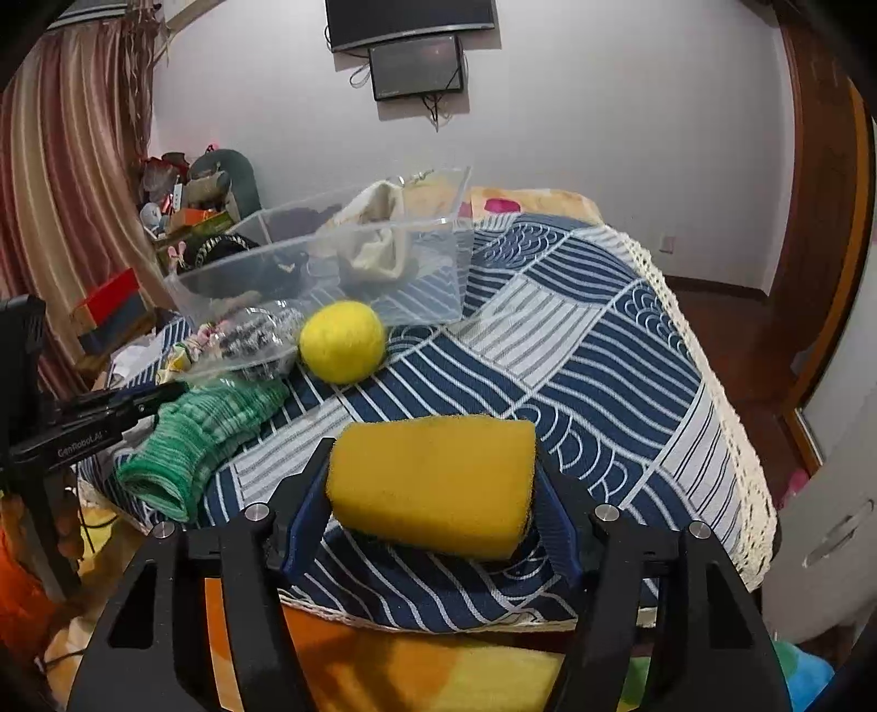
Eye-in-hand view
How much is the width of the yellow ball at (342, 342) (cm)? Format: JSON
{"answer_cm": 4.6}
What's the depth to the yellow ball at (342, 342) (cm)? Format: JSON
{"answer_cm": 16.8}
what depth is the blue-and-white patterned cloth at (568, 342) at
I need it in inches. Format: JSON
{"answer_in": 7.0}
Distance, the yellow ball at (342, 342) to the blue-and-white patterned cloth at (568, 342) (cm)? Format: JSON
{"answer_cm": 12.1}
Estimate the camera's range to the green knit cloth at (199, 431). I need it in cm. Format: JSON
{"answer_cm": 14.6}
